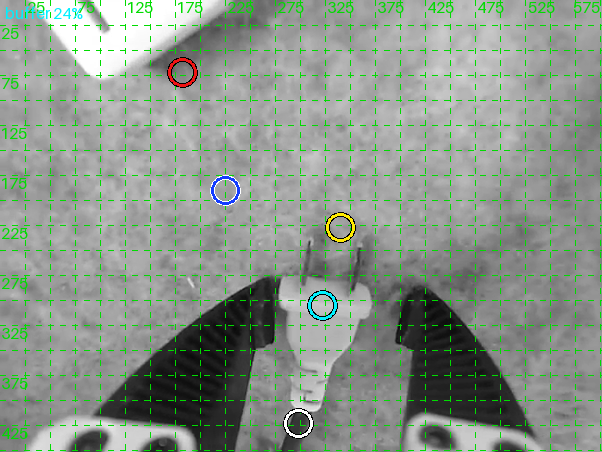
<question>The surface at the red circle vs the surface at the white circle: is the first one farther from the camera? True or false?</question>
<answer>False.</answer>
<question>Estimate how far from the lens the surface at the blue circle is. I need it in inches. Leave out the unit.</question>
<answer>4.3</answer>
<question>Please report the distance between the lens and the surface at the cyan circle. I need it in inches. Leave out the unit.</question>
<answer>4.3</answer>
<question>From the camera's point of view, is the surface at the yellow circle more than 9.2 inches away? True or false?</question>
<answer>False.</answer>
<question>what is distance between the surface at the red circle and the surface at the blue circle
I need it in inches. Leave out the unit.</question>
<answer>1.2</answer>
